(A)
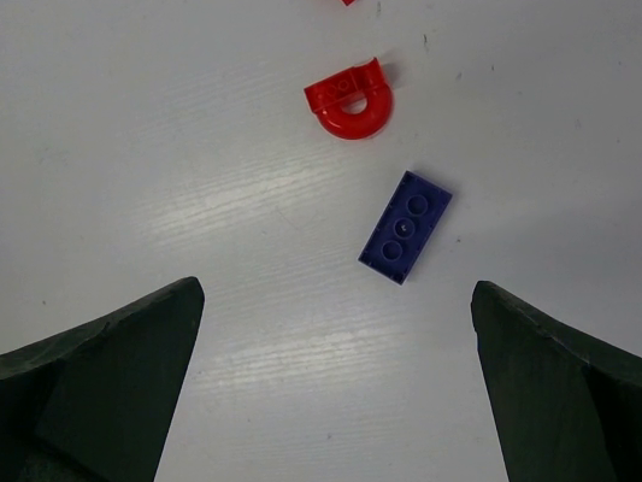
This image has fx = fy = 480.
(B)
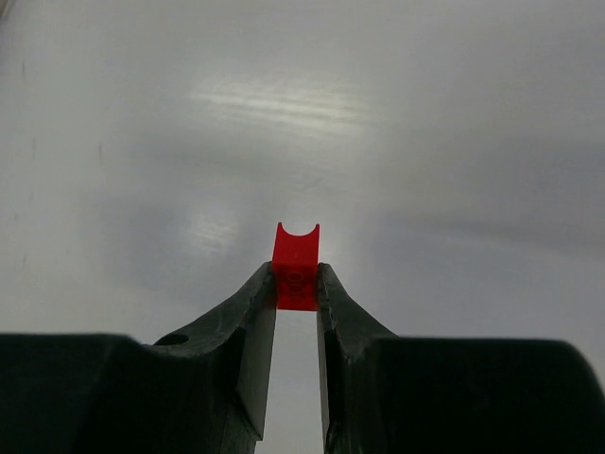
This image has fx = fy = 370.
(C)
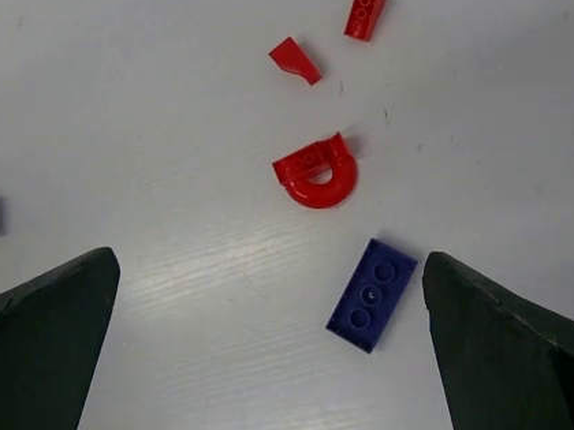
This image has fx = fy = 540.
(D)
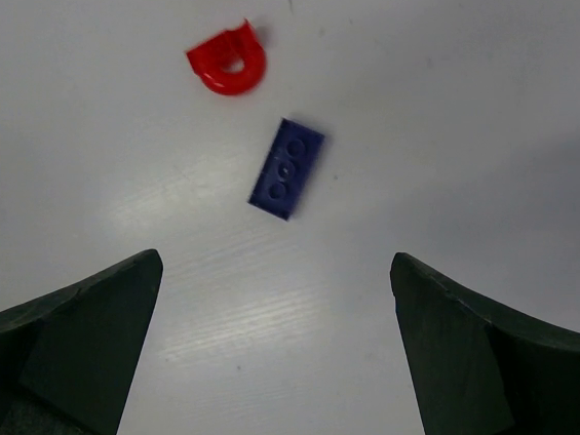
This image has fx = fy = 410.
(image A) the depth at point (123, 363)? The depth of point (123, 363) is 0.105 metres.
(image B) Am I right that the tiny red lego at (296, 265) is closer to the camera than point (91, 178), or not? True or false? True.
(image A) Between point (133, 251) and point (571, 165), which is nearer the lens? From the camera's viewpoint, the closer of point (571, 165) and point (133, 251) is point (571, 165).
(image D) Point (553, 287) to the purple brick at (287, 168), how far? The actual distance between point (553, 287) and the purple brick at (287, 168) is close to 0.193 metres.
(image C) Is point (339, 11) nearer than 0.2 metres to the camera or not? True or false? False.
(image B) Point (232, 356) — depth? From where the picture was taken, point (232, 356) is about 0.072 metres away.
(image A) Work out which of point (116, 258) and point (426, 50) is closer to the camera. In the depth comparison of point (116, 258) and point (426, 50), the closer one is point (426, 50).
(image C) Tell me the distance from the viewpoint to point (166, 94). From where the picture was taken, point (166, 94) is about 0.391 metres away.
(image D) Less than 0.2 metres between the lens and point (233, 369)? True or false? False.
